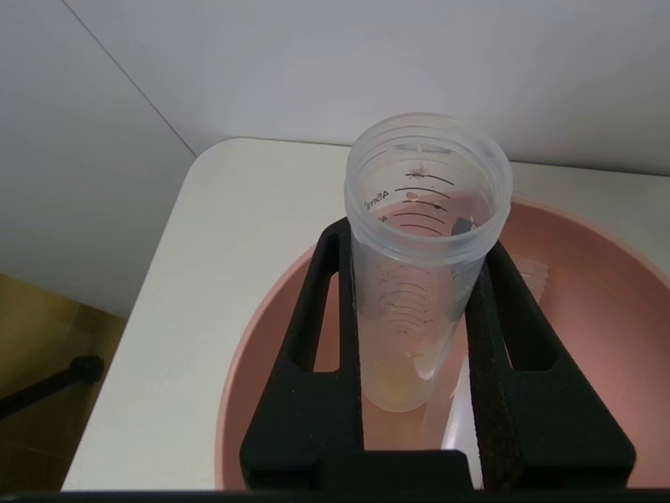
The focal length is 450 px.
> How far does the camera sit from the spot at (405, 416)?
around 190 millimetres
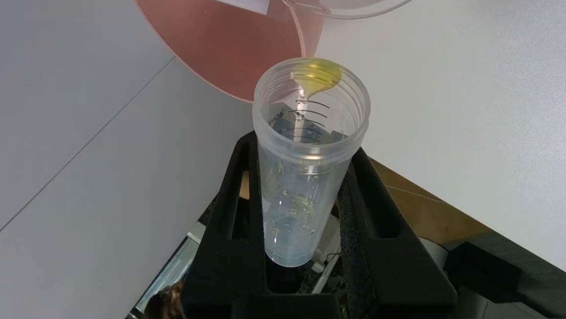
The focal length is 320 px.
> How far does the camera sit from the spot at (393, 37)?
around 230 millimetres
